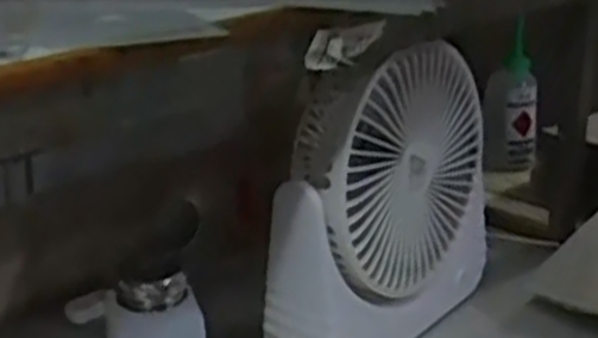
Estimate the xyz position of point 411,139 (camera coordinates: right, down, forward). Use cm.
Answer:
(7.3, -1.9, 59.2)

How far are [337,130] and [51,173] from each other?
0.865 ft

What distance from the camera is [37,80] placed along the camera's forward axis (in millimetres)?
335

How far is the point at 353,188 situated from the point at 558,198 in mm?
414

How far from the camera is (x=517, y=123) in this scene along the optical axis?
99.5cm

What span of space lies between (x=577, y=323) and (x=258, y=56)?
33.3cm

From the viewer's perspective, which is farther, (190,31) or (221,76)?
(221,76)

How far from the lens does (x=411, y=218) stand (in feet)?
1.966

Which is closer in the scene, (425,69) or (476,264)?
(425,69)

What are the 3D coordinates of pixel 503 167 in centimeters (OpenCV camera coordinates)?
(22.3, -0.2, 99.7)

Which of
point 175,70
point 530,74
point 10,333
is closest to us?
point 175,70

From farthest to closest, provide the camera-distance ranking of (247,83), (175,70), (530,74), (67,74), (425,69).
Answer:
(530,74) > (425,69) > (247,83) > (175,70) > (67,74)

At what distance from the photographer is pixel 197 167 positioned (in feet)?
2.421

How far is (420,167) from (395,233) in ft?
0.160

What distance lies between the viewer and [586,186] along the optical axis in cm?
86.7

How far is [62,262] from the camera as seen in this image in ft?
2.401

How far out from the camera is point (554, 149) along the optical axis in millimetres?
870

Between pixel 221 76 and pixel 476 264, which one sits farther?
pixel 476 264

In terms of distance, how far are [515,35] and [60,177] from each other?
45.7 centimetres

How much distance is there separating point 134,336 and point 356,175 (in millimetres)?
156

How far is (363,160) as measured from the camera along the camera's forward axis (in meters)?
0.547

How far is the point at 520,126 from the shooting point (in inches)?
39.18

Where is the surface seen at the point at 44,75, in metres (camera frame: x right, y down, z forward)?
(-0.092, -0.034, 0.337)
